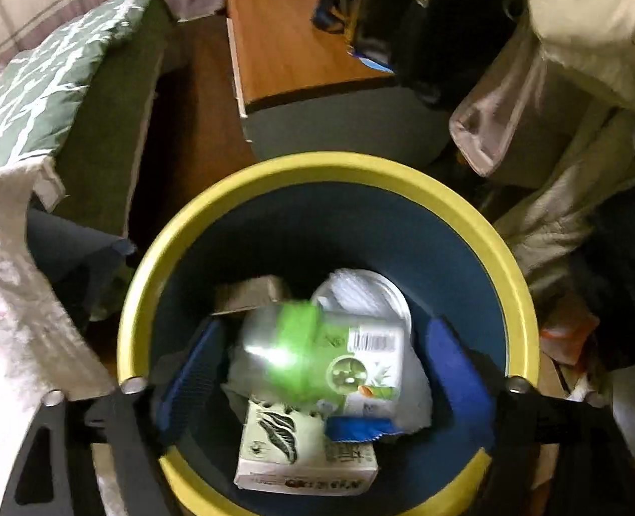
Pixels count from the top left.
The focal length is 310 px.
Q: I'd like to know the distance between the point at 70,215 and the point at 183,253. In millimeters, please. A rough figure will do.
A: 553 millimeters
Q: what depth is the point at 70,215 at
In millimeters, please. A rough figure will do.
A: 497 millimeters
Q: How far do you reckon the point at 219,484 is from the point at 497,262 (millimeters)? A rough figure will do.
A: 196 millimeters
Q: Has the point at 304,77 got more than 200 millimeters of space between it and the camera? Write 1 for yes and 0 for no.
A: 1
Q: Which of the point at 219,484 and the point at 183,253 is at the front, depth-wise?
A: the point at 219,484
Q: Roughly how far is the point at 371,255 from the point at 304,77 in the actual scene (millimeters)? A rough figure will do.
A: 337 millimeters
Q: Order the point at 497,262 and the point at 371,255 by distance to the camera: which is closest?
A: the point at 497,262
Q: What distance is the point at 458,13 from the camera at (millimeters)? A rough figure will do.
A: 172 millimeters
